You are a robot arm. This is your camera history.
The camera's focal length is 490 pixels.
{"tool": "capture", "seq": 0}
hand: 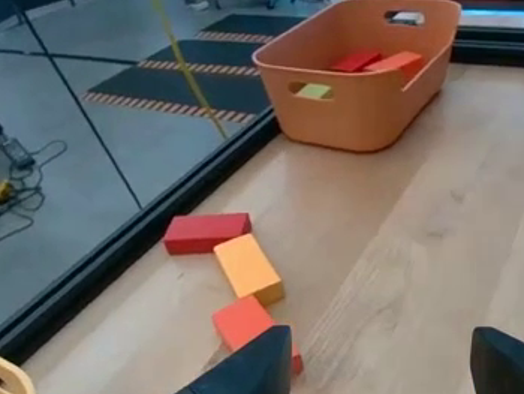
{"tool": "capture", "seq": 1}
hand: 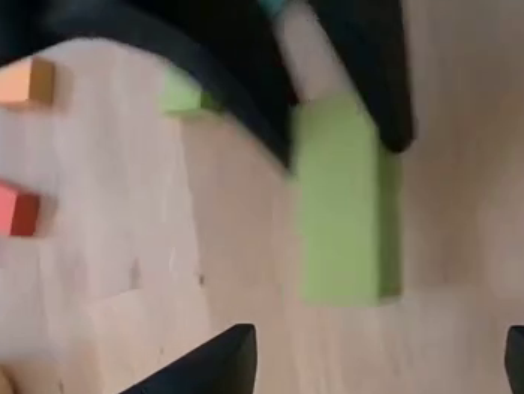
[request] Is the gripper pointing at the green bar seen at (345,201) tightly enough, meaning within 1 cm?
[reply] no
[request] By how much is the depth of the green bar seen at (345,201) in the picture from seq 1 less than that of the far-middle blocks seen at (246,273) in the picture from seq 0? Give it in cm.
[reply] 16.8 cm
